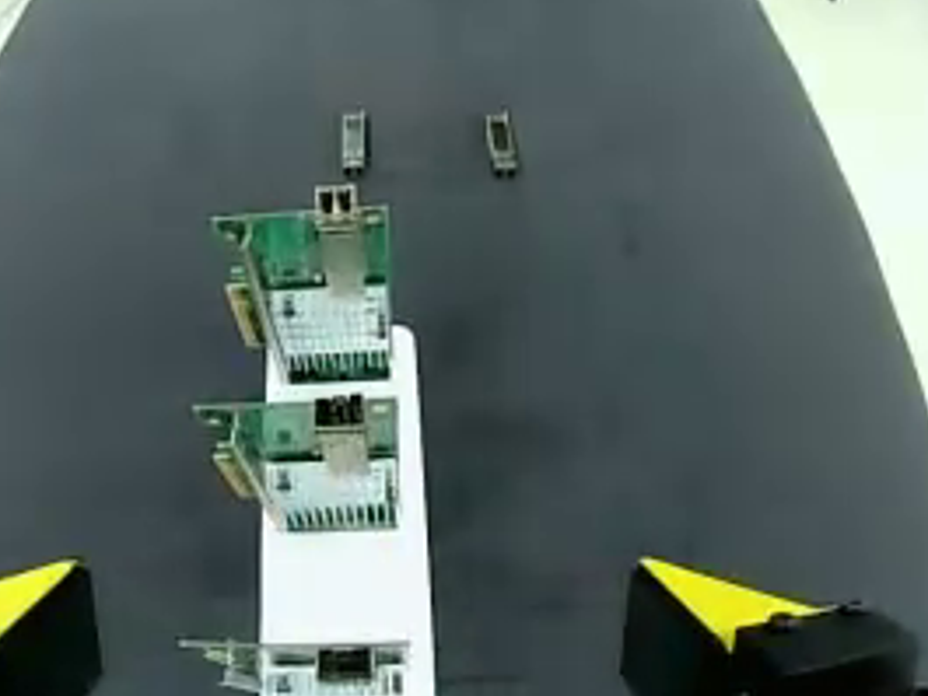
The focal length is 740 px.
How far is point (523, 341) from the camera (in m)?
0.402
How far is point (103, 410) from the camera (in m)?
0.390
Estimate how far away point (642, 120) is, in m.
0.486
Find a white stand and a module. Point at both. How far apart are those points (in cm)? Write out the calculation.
White stand: pixel (337, 585), depth ≈ 33.5 cm
Module: pixel (313, 463), depth ≈ 25.7 cm
Difference in the image plane ≈ 7.6 cm
Depth difference = 33.5 - 25.7 = 7.8 cm
Straight-line distance = √(difference in the image plane² + depth difference²) = √(7.6² + 7.8²) = 10.9 cm
